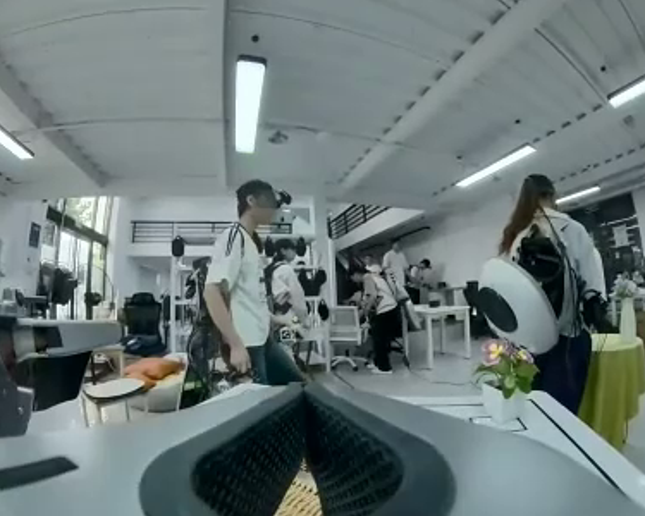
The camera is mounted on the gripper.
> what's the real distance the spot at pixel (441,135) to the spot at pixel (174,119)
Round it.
3.2 metres
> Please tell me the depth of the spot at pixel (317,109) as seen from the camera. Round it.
2.5 metres
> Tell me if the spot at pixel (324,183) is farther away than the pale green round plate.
no pale green round plate in this image
